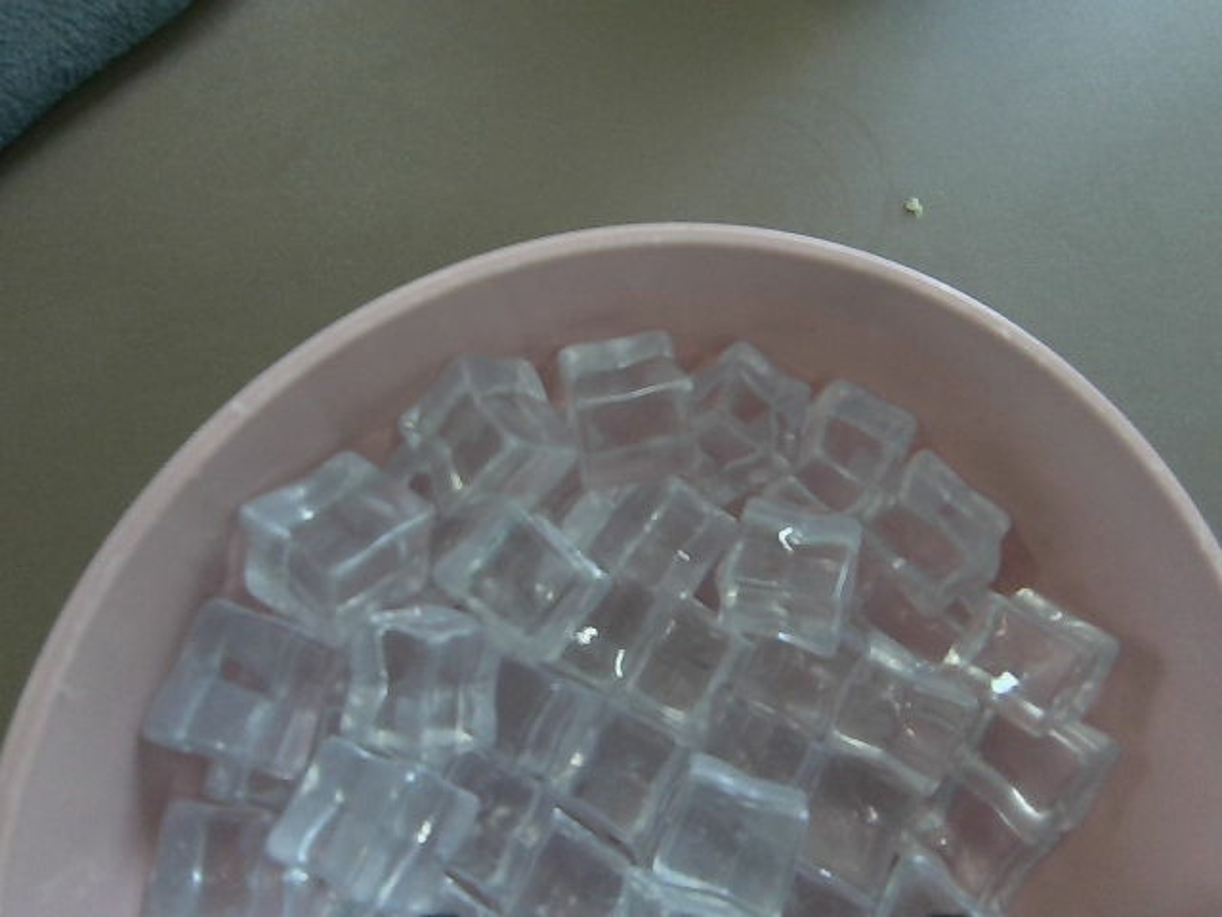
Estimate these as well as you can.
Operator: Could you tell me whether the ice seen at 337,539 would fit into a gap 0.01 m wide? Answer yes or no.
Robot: No
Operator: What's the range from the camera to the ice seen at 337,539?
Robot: It's 14.3 cm away.
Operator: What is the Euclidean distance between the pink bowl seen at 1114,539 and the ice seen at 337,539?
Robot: It's about 13.9 cm.
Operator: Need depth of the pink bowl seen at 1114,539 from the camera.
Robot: The pink bowl seen at 1114,539 sits about 16.3 cm away.
